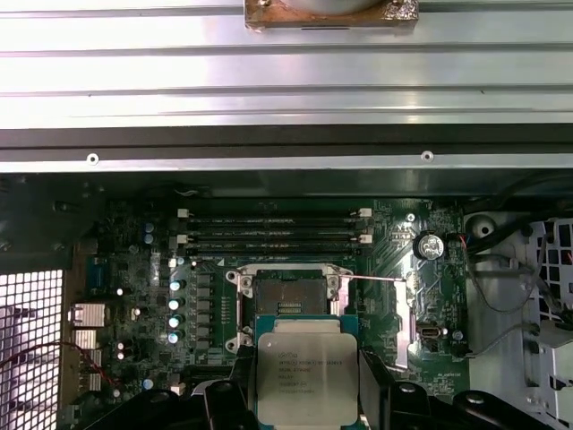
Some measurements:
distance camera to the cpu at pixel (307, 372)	148 millimeters
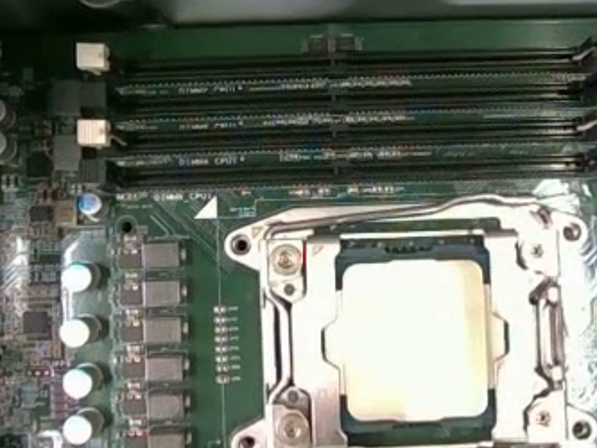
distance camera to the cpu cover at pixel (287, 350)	193 millimeters
